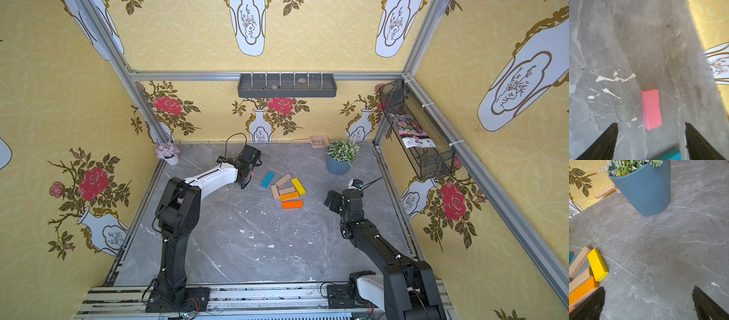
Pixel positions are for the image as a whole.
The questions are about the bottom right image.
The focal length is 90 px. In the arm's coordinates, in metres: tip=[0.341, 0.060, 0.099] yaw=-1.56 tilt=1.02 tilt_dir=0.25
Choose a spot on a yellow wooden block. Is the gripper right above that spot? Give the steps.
Yellow wooden block: pixel (597, 264)
Spot straight below the gripper: (665, 293)
Gap right in the image ≈ -0.174 m
Gap up in the image ≈ 0.063 m
Image right, in the arm's axes = (cos(yaw), sin(yaw)) = (cos(-1.56), sin(-1.56)) = (0.011, -1.000)
Image up, in the arm's axes = (-sin(yaw), cos(yaw)) = (1.000, 0.011)
Move = gap right * image right + gap up * image up = -0.174 * (0.011, -1.000) + 0.063 * (1.000, 0.011) = (0.061, 0.175) m
Goal = tip + move = (0.341, 0.060) + (0.061, 0.175) = (0.402, 0.235) m
Distance to move = sqrt(0.061^2 + 0.175^2) = 0.185 m
Lined up (within 0.02 m)? 0.185 >= 0.02, so no
